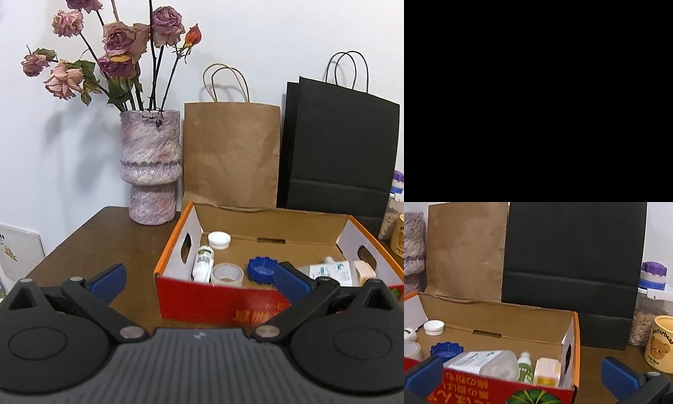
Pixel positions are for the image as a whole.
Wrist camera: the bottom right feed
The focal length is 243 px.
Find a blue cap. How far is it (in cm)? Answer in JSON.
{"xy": [446, 350], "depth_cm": 36.8}
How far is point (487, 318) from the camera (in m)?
0.47
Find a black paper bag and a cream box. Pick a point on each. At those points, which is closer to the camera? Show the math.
Black paper bag: at (573, 248), depth ≈ 42.6 cm
Cream box: at (548, 372), depth ≈ 30.1 cm
Comparison: 30.1 < 42.6
Closer: cream box
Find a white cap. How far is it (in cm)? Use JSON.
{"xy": [433, 327], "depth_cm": 45.5}
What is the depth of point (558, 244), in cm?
43.0
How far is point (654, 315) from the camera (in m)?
0.43
